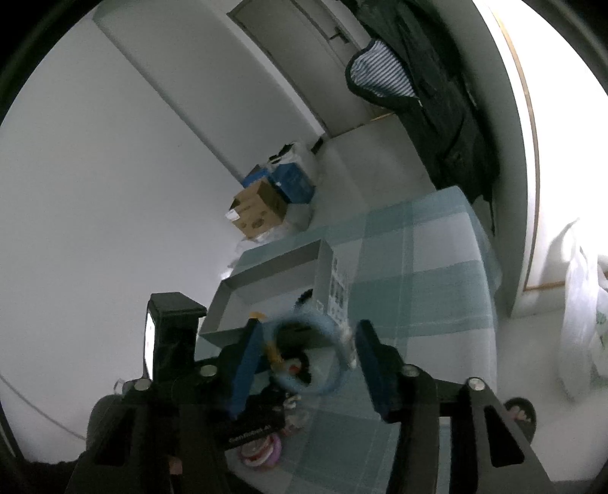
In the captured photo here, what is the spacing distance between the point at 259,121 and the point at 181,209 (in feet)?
3.58

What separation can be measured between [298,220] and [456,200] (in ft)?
3.52

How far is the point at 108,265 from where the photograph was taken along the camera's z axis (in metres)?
0.76

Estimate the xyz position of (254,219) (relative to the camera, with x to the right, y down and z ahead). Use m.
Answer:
(-0.305, -0.248, 1.253)

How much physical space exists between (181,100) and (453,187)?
64.61 inches

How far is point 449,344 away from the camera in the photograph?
0.16m

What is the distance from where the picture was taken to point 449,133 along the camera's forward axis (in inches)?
12.76

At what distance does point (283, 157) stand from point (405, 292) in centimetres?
147.4

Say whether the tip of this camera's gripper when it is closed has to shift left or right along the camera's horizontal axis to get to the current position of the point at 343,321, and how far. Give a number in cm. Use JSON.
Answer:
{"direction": "right", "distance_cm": 3.4}

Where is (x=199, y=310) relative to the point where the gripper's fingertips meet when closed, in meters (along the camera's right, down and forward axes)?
(-0.071, -0.007, 0.006)

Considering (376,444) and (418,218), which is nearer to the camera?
(376,444)

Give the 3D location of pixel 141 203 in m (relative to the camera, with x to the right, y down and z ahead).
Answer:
(-0.828, -0.299, 0.913)

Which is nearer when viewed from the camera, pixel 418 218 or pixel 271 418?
pixel 271 418

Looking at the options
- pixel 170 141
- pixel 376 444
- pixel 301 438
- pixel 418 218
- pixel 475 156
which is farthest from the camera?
pixel 170 141

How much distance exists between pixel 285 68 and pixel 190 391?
276.0cm

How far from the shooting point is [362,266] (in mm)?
284

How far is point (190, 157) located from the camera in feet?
3.75

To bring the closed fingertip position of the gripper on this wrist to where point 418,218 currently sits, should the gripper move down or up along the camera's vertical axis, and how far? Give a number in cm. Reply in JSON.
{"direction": "up", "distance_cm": 9.5}

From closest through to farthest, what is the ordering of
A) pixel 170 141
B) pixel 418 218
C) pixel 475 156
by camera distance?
1. pixel 418 218
2. pixel 475 156
3. pixel 170 141

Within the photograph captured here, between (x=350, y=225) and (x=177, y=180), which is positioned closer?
(x=350, y=225)

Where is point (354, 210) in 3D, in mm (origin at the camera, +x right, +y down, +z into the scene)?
(233, -279, 1180)

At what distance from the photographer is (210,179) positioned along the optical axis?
125.0 cm

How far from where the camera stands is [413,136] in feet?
1.31

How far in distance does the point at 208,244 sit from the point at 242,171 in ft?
1.99

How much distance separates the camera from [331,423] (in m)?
0.17

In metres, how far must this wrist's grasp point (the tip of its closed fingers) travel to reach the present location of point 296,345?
0.13

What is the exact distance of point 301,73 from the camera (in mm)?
1850
